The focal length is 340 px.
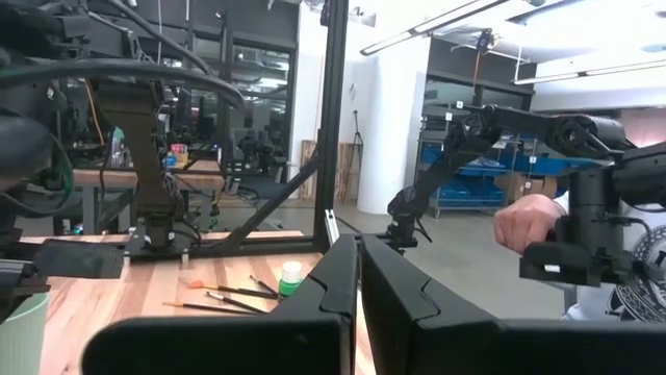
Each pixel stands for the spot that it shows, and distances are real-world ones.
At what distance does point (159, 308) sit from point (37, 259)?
35.7cm

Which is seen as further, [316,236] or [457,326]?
[316,236]

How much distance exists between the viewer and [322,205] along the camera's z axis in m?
0.799

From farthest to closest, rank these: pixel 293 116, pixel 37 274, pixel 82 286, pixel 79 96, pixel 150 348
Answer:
pixel 293 116, pixel 79 96, pixel 82 286, pixel 37 274, pixel 150 348

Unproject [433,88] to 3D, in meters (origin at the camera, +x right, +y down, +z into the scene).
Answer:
(1.388, -1.451, 4.758)

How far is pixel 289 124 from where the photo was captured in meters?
4.599

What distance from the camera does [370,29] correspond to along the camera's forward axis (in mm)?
3848

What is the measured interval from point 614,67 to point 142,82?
540.4 cm

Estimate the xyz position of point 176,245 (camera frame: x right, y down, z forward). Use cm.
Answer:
(-33.6, 11.5, 71.2)

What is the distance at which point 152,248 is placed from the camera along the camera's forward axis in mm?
694

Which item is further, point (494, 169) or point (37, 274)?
point (494, 169)

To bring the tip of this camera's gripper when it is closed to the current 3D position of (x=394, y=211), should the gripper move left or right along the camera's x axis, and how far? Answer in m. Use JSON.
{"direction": "right", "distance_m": 0.155}

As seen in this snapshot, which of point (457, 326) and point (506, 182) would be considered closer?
point (457, 326)

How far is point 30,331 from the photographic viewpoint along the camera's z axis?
297 mm

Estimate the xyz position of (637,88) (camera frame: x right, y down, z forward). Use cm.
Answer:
(374.8, -127.3, 414.0)

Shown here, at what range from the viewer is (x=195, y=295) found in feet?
1.853

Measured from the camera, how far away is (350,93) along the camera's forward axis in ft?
13.869

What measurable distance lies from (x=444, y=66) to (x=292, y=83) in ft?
7.020

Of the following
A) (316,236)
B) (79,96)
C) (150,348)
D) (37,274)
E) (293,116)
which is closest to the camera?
(150,348)

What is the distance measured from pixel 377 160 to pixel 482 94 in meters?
2.090

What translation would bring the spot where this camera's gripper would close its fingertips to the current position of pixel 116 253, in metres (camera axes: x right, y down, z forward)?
(-0.165, 0.025, 0.127)

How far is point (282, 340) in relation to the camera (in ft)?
0.115

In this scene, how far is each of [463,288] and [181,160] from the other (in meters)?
2.221

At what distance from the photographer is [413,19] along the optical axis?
348.8 centimetres

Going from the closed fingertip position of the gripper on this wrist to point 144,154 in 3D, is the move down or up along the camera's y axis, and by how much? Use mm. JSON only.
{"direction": "up", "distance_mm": 79}

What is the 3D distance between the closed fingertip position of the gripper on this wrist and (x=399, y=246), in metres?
0.830

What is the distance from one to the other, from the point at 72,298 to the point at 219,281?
220 millimetres
